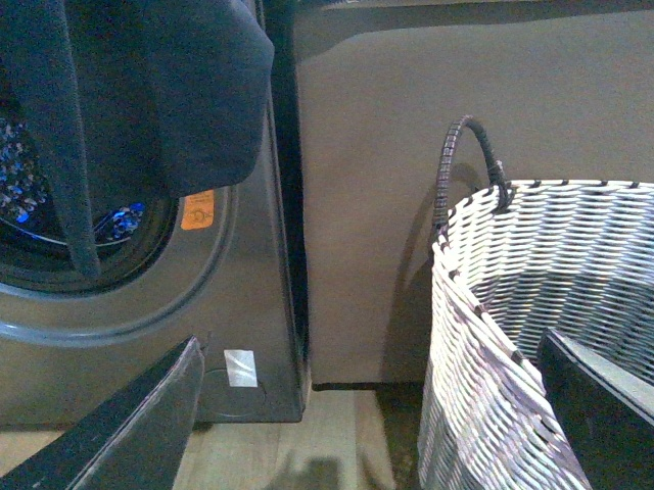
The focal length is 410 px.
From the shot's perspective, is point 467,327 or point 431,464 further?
point 431,464

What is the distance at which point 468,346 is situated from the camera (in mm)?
259

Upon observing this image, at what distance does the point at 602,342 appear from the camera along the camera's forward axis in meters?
0.541

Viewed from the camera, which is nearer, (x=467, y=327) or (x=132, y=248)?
(x=467, y=327)

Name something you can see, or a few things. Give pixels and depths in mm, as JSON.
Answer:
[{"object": "woven basket", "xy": [530, 337], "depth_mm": 562}]

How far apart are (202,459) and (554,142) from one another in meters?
0.655

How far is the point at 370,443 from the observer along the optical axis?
2.093 feet

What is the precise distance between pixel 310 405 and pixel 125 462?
67.5 centimetres

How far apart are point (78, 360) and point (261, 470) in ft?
1.040

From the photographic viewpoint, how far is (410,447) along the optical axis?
2.066 ft

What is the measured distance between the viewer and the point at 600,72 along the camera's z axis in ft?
1.310

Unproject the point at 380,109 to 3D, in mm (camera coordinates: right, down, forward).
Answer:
(55, -145, 419)

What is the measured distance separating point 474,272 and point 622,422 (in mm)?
409

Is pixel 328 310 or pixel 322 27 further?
pixel 328 310

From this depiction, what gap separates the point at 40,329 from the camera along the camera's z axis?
0.567 metres

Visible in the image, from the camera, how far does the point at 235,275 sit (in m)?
0.505

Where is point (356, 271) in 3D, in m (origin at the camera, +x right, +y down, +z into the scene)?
(0.037, 0.027, 0.526)

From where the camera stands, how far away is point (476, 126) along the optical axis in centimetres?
37.1
